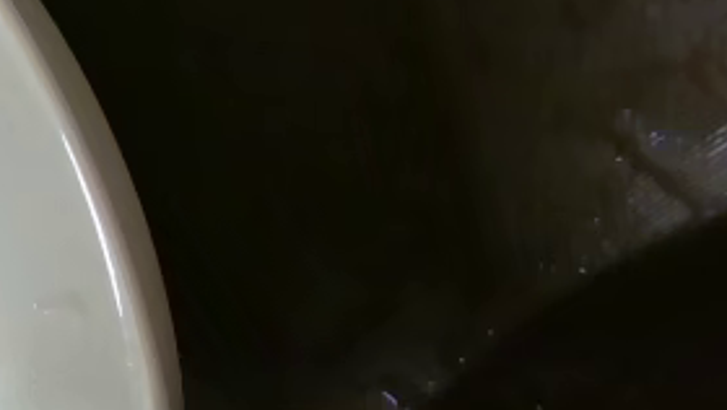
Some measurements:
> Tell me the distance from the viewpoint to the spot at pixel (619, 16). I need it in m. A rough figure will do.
~0.09 metres
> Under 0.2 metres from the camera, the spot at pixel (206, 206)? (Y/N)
Y
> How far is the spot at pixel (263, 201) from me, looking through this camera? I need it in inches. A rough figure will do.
~4 inches
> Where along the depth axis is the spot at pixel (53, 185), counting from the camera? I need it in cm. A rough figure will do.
~10 centimetres
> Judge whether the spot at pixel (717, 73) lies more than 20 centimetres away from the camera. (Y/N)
N
